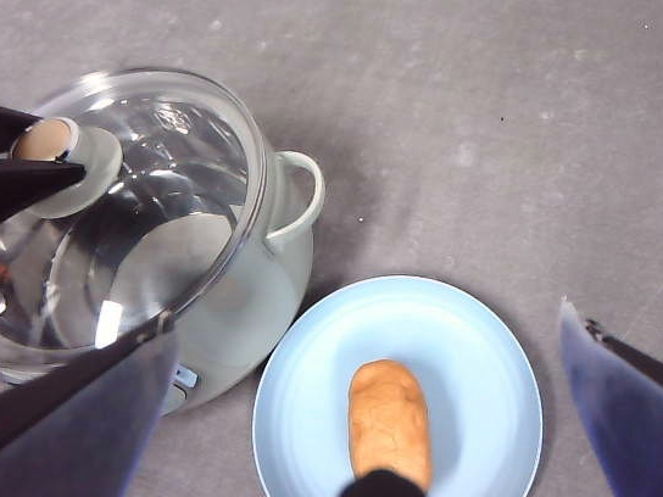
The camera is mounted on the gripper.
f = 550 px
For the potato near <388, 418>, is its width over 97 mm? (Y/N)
N
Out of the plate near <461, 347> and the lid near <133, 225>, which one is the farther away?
The lid
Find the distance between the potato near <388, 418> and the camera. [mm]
344 mm
